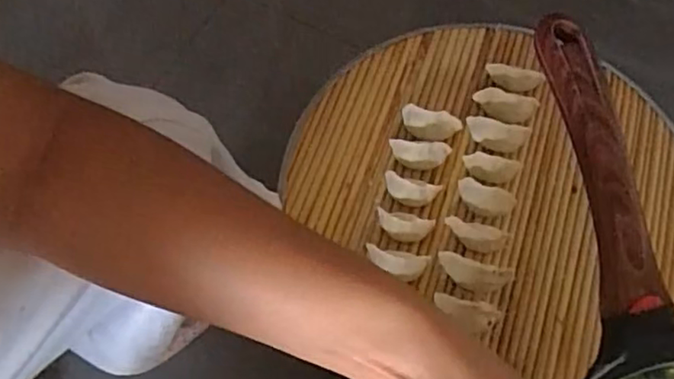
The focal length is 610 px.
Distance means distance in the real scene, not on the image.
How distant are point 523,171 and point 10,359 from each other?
464 mm

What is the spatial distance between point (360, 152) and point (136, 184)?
37.8 cm

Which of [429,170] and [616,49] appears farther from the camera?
[616,49]

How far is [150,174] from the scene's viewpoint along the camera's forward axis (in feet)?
0.877

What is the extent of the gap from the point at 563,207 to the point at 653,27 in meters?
0.393

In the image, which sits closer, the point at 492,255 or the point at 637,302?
the point at 637,302

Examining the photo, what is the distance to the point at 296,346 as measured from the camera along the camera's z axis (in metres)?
0.270

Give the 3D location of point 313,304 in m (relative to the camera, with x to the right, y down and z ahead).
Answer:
(-0.010, 0.049, 0.258)

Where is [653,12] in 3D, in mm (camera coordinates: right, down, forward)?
(426, -239, 822)

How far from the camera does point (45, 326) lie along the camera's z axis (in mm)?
333

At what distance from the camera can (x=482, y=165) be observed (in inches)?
23.39

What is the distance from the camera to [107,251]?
0.866 feet

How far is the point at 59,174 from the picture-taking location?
10.03 inches

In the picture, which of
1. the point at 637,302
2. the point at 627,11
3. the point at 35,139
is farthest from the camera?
the point at 627,11

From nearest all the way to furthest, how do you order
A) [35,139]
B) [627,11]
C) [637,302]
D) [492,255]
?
1. [35,139]
2. [637,302]
3. [492,255]
4. [627,11]

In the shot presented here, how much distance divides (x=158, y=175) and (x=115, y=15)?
61.9 centimetres

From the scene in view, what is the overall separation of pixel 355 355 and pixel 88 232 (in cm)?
12.5

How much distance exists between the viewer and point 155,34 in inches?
32.33

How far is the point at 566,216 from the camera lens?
604mm

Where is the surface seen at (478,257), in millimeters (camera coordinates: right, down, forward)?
(135, 65, 582)

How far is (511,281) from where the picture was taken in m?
0.563

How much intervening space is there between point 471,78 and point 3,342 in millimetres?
481

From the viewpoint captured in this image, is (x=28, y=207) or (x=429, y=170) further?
(x=429, y=170)
